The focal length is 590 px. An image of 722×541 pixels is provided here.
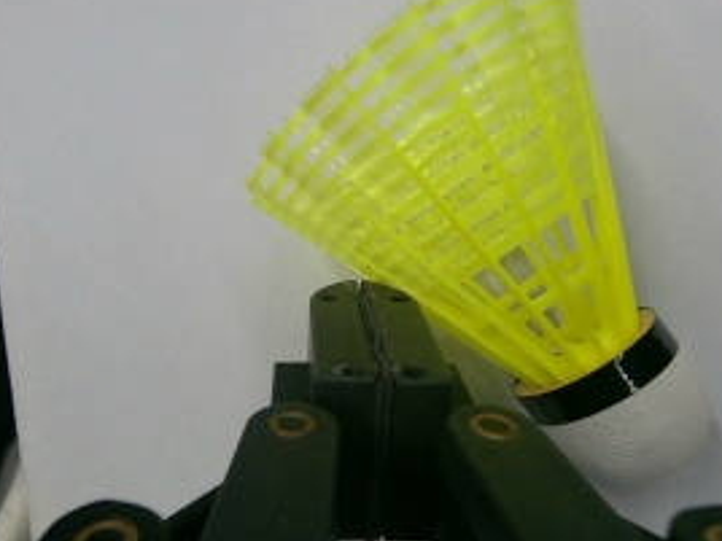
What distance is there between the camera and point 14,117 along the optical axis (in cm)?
15.5

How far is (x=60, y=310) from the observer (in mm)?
135

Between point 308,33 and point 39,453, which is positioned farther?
point 308,33

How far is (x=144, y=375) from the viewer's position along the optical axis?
12.8cm

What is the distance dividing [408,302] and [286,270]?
0.045 meters

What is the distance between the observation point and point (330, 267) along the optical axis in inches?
5.20

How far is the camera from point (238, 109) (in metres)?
0.148

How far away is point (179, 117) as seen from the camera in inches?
5.88

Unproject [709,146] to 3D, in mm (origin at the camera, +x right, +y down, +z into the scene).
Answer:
(74, -26, 133)

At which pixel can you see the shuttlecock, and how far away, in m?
(480, 192), 0.092 m

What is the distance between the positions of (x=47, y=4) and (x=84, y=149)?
0.180 feet

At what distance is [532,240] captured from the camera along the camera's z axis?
90 millimetres

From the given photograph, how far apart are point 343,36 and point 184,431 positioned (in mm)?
105

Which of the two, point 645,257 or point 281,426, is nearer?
point 281,426

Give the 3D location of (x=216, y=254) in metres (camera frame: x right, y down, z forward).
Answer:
(-0.034, -0.004, 0.136)

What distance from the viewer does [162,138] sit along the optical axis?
5.81 inches

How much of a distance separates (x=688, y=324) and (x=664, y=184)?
0.100 ft

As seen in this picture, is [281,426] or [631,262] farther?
[631,262]
